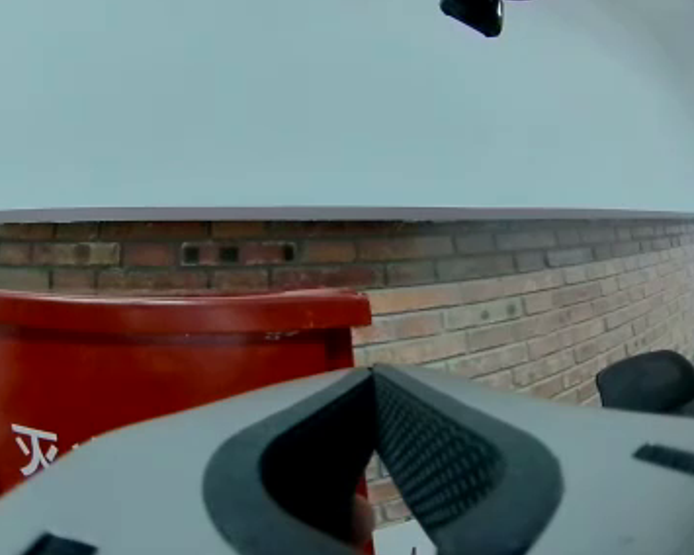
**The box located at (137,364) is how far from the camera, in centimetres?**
Its depth is about 17.5 cm.

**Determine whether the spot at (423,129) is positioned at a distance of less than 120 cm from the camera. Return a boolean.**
True

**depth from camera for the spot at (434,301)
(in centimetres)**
Looks like 64.6 cm.

